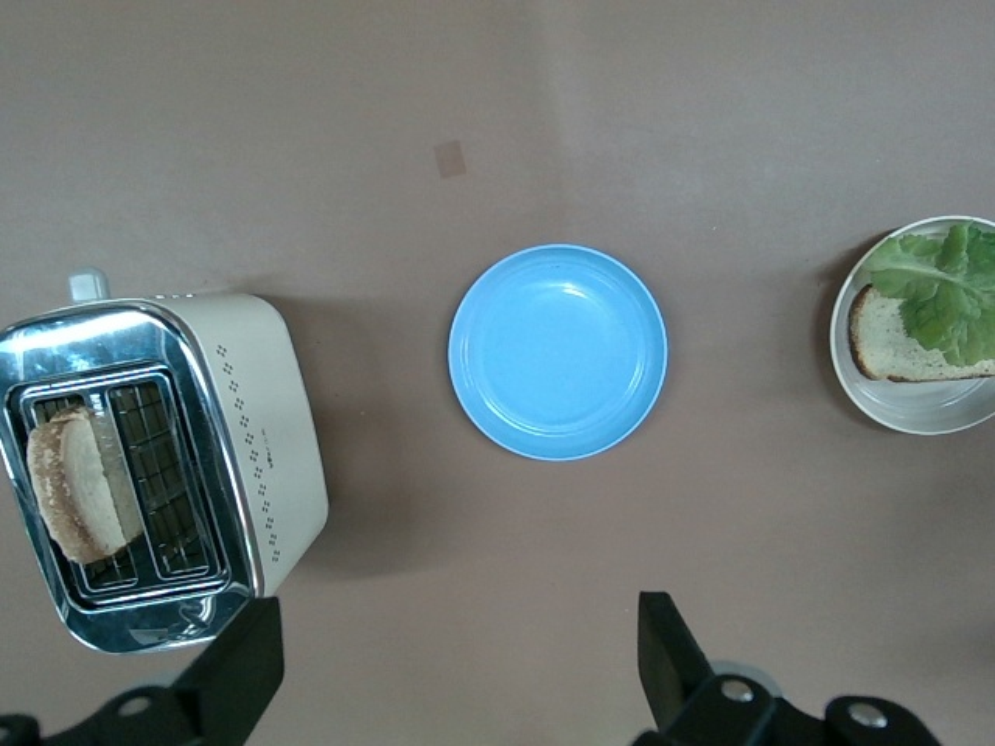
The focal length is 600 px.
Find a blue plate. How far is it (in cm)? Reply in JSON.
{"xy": [557, 338], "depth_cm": 56.4}
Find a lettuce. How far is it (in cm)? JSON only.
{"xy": [941, 278], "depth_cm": 52.5}
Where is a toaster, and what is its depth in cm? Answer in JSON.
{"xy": [188, 381], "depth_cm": 39.7}
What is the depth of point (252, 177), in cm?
55.0
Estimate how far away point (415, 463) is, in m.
0.594
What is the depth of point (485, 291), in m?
0.549
